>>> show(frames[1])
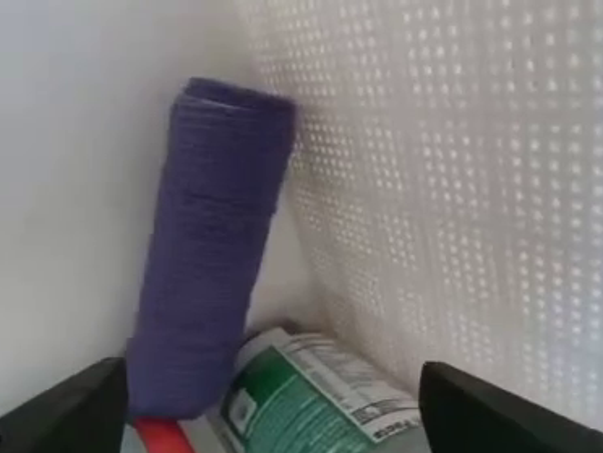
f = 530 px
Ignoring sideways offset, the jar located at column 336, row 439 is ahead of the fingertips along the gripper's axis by 0.042 meters.
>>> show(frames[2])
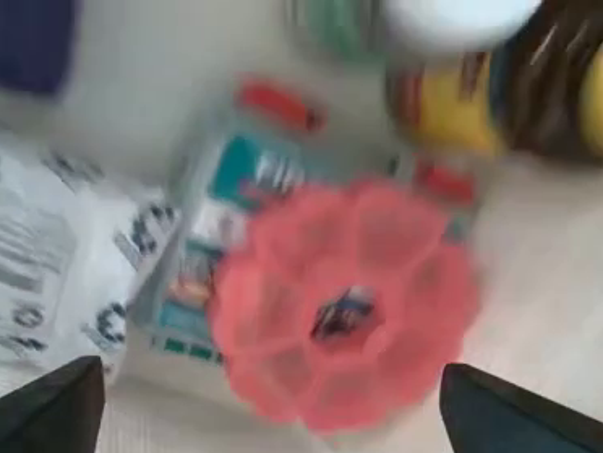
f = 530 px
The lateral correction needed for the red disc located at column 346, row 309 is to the right.
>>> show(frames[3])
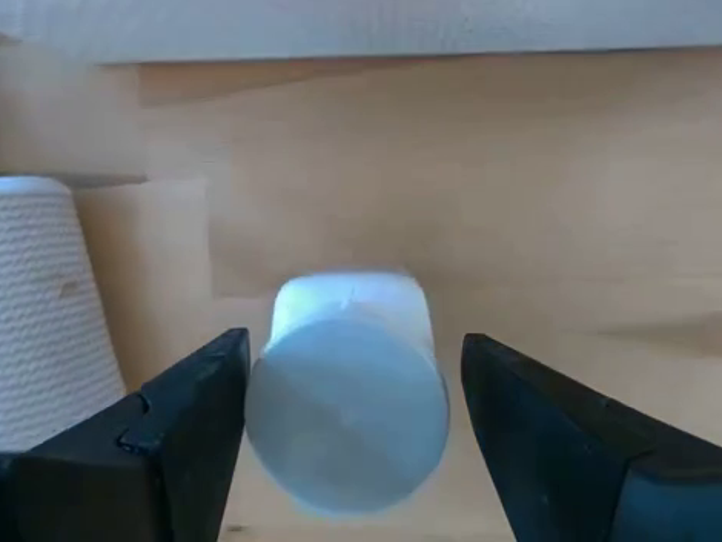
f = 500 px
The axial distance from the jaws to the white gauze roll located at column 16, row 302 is 0.043 meters.
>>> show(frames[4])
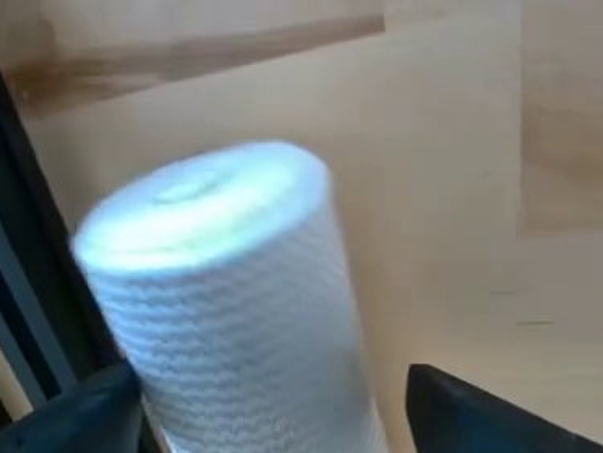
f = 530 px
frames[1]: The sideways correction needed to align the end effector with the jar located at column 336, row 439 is 0.022 meters right.
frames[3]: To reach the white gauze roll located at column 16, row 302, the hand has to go left.
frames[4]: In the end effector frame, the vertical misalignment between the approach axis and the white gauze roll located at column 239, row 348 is 0.018 meters up.
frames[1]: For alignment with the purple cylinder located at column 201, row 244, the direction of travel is left.
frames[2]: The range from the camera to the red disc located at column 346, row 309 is 0.241 meters.
